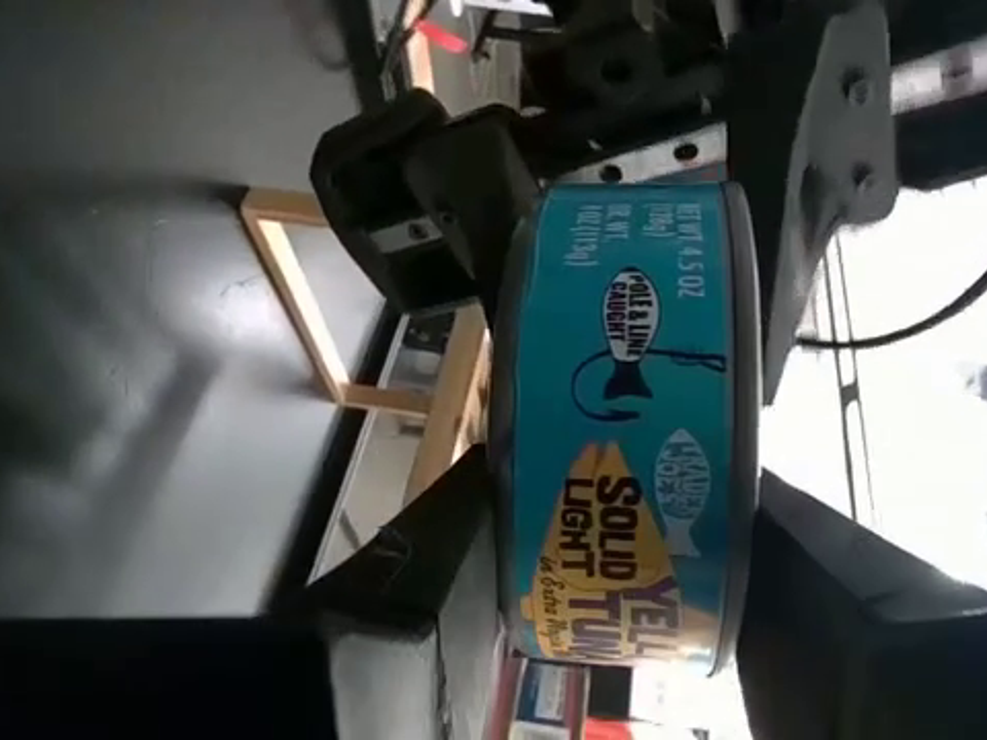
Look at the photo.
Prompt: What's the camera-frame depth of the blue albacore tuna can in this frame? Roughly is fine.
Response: 3 in

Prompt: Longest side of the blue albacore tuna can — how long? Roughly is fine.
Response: 3 in

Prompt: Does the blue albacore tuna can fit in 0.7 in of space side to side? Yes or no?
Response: no

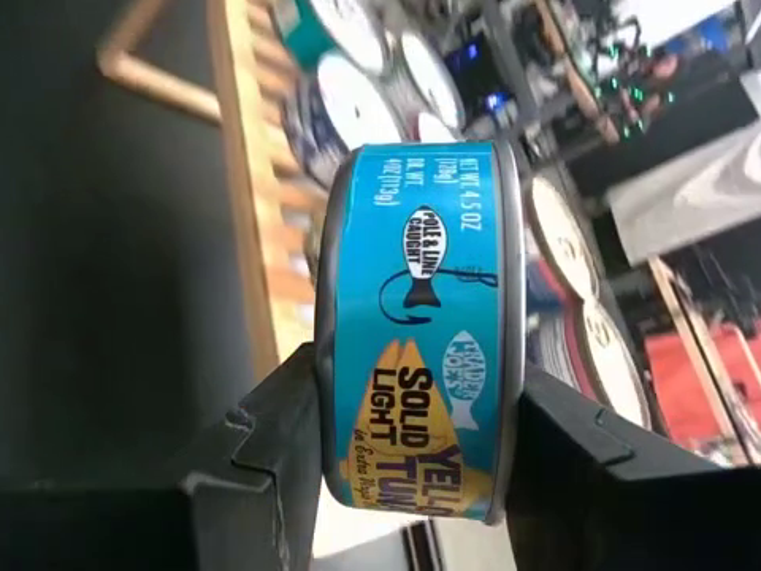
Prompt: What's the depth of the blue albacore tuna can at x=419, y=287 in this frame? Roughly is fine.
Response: 3 in

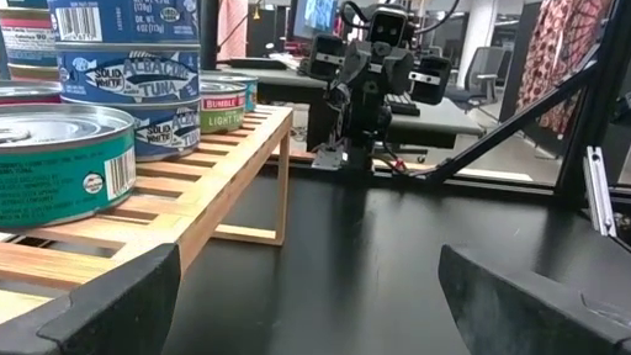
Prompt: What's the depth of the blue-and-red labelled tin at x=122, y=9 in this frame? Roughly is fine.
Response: 8 in

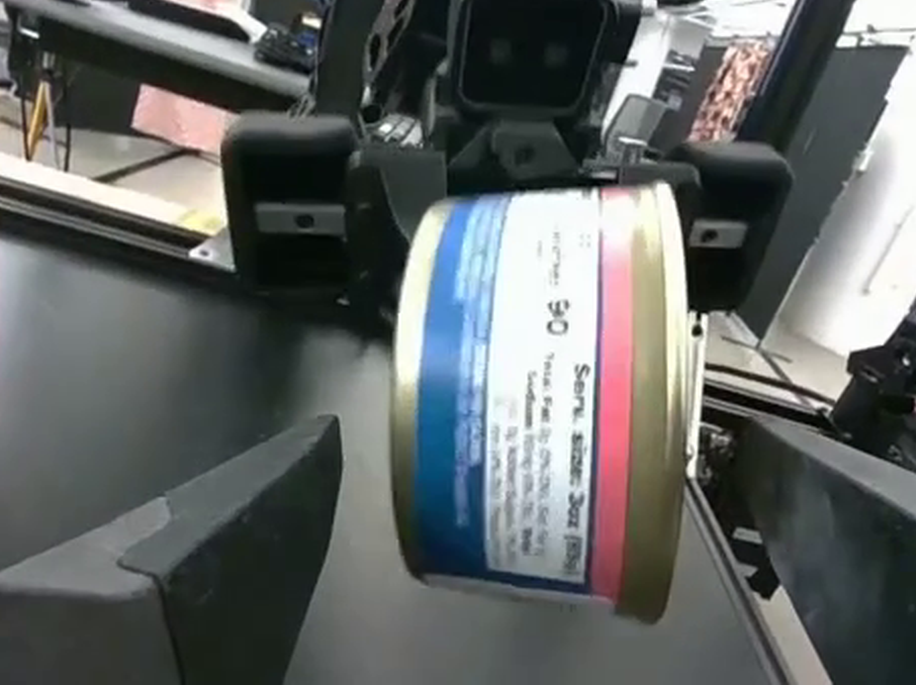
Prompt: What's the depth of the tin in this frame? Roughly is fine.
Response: 4 in

